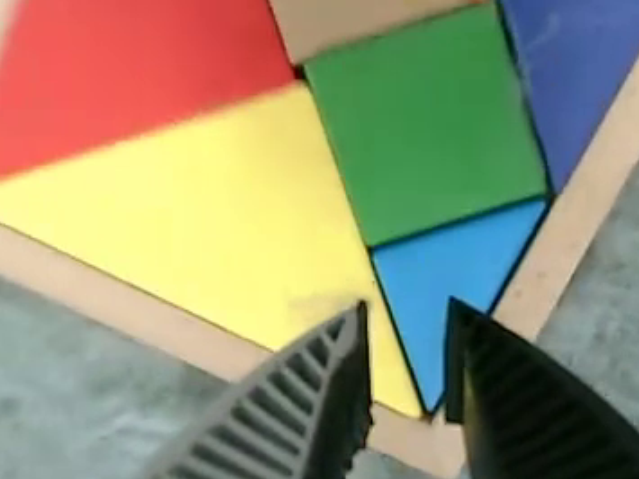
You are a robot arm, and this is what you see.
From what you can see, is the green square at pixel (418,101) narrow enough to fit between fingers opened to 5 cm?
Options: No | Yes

Yes

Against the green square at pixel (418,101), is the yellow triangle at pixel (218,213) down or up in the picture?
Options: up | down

down

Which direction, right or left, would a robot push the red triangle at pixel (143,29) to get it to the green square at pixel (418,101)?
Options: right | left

right

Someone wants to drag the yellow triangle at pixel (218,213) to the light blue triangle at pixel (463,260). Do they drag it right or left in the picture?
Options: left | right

right

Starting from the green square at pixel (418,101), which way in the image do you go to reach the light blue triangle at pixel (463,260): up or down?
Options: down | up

down

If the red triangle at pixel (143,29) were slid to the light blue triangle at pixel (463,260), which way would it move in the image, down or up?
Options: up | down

down

